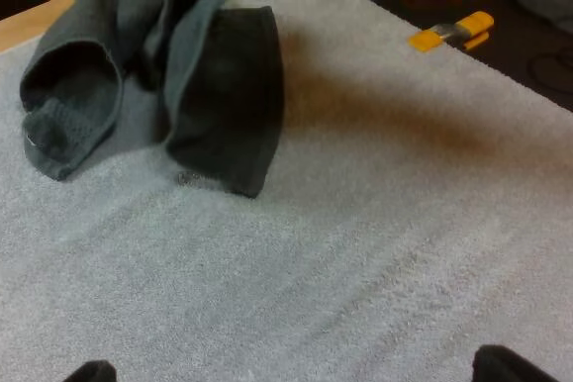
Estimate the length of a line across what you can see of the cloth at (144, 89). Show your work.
Physical span ≈ 23.0 cm
Edges: (22, 79), (282, 102)
Span in the image = sqrt((282 - 22)^2 + (102 - 79)^2) = 261 px
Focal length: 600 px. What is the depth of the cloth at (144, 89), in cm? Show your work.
Depth = focal length * physical span / span in the image = 600 * 23.0 / 261 = 52.9 cm
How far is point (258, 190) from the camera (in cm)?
51.4
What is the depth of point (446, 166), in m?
0.55
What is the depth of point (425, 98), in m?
0.61
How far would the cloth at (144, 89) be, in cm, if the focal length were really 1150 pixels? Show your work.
Depth = focal length * physical span / span in the image = 1150 * 23.0 / 261 = 101.3 cm
